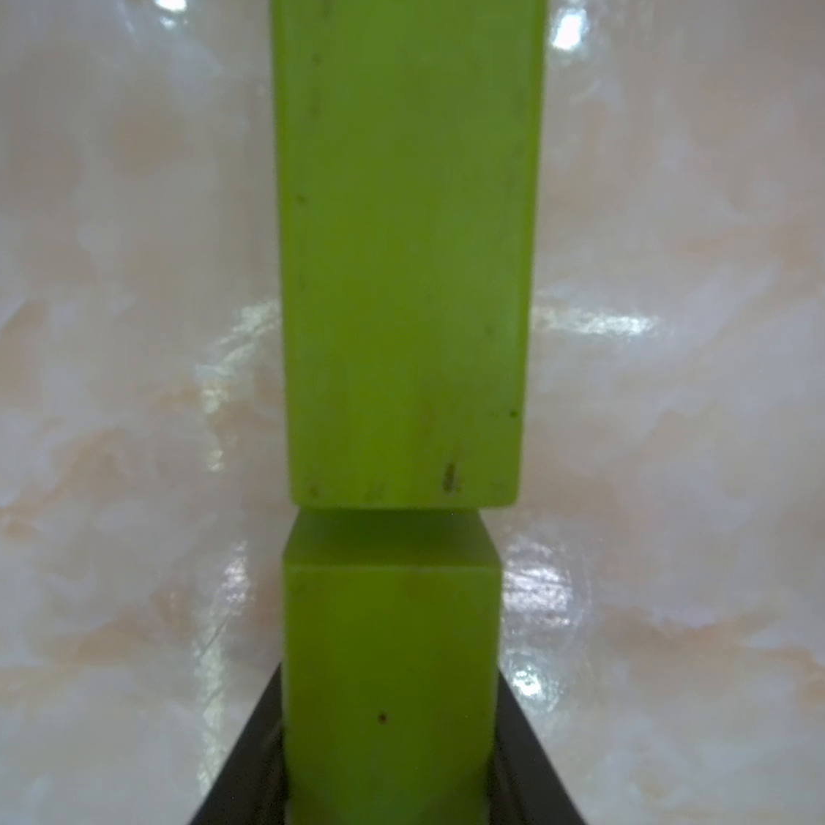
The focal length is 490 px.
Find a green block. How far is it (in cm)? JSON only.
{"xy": [392, 578], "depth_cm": 6.5}
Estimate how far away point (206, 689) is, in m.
0.10
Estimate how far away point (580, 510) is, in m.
0.09
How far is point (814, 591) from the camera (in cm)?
9.8
